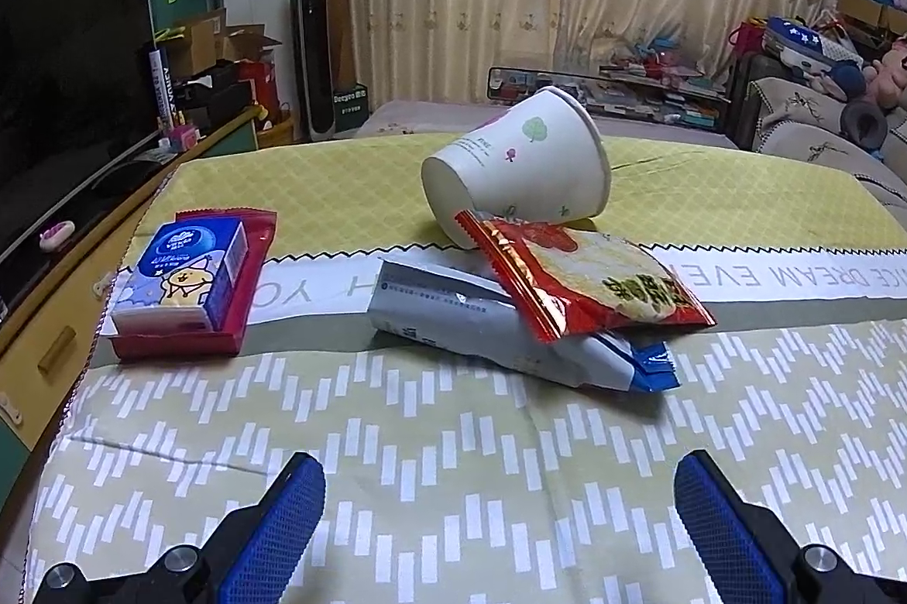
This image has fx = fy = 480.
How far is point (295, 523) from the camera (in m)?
0.093
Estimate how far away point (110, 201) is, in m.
1.034
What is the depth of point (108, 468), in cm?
13.7
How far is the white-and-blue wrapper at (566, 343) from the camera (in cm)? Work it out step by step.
True size ≈ 12.5 cm
Edges: (374, 288), (680, 377)
Size in the image = √((680 - 374)² + (377 - 288)²) = 319 px
Distance from the camera = focal length · true size / size in the image = 480 · 12.5 / 319 = 18.8 cm
